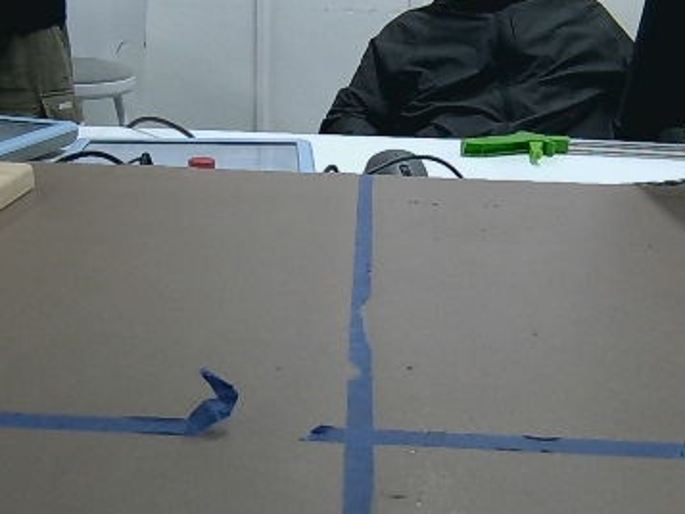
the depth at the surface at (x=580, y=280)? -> about 48.5 centimetres
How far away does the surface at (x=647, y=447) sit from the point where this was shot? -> about 31.9 centimetres
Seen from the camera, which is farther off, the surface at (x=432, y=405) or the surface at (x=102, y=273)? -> the surface at (x=102, y=273)
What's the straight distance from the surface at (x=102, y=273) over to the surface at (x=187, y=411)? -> about 16.1 centimetres
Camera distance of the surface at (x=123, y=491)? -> about 27.9 centimetres
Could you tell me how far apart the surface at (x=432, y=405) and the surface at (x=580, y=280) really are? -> about 17.6 centimetres
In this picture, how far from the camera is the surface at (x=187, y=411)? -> about 33.1 centimetres
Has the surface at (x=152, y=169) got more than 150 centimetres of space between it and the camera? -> no
